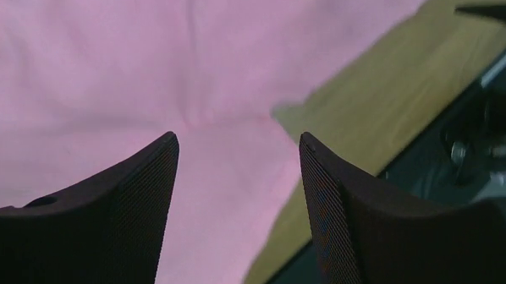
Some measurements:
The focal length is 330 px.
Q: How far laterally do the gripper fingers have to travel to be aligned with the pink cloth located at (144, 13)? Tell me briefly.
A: I'd say 8.2 cm to the left.
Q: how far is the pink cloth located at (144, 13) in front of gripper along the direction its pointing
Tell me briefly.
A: I'd say 14.8 cm.
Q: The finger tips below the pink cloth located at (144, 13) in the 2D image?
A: Yes.
